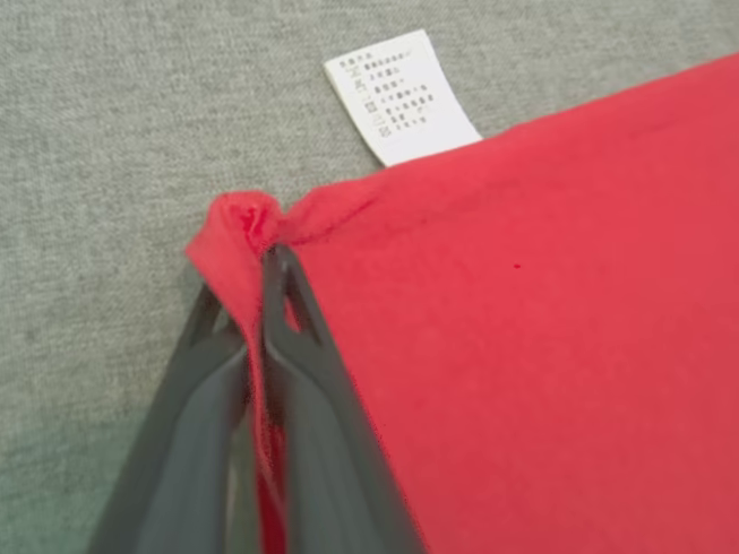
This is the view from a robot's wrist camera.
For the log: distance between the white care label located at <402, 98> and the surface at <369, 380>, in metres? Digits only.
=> 0.064
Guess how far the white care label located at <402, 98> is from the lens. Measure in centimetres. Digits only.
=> 12.8
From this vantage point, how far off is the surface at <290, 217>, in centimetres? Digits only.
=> 10.6
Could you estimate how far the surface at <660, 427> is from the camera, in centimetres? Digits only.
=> 12.5
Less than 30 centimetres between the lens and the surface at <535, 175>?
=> Yes.
